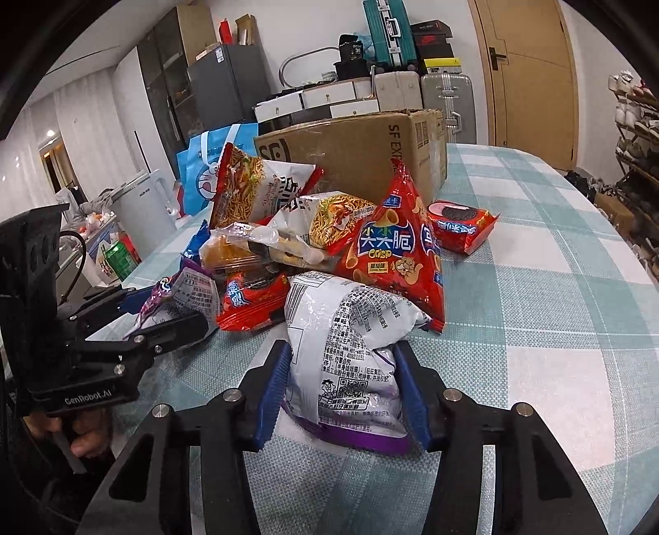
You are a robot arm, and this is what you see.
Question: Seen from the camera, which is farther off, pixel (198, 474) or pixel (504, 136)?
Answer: pixel (504, 136)

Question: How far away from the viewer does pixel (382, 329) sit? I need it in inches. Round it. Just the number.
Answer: 5

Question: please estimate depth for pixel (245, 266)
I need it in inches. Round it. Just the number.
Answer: 7

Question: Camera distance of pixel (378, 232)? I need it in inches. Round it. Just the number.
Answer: 6

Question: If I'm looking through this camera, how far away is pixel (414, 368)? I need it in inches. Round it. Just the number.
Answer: 4

